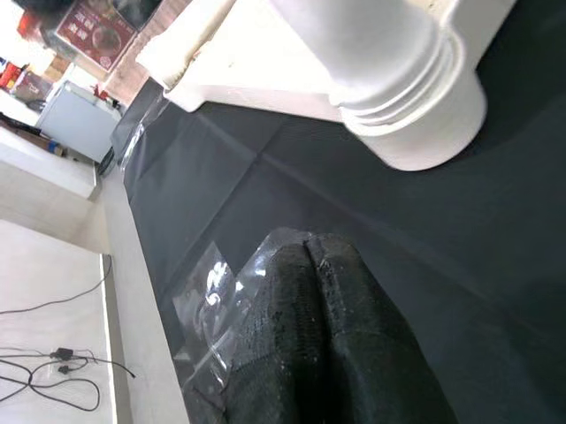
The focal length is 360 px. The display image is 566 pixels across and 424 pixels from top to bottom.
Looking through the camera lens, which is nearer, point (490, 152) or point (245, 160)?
point (490, 152)

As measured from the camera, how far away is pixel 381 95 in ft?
0.424

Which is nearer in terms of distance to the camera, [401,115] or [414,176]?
[401,115]

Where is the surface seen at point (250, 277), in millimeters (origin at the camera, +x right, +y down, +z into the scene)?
(-20, 38, 211)

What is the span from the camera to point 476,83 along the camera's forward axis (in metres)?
0.142

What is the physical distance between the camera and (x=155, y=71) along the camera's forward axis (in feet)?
1.217

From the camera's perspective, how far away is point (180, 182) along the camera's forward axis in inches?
13.59

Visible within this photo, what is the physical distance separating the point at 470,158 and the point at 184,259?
0.209m

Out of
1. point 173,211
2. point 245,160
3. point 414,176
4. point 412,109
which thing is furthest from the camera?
point 173,211

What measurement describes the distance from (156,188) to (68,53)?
889 millimetres

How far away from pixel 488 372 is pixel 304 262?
0.081 metres

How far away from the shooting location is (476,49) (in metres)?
0.159

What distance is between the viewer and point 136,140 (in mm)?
493

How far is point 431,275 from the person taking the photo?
0.140 m

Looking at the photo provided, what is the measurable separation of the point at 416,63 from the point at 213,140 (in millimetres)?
243

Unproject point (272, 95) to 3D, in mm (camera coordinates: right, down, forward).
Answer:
(-8, -82, 249)

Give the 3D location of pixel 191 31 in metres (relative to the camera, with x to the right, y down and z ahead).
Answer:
(-0.097, -0.189, 0.370)

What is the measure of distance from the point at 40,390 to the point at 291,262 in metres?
1.366

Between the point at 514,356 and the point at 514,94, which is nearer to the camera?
the point at 514,356

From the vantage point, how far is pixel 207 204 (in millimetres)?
289

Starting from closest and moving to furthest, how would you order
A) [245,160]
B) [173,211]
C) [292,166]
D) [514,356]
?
[514,356] → [292,166] → [245,160] → [173,211]

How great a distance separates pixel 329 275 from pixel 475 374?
0.260 ft

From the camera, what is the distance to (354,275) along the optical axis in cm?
7.2
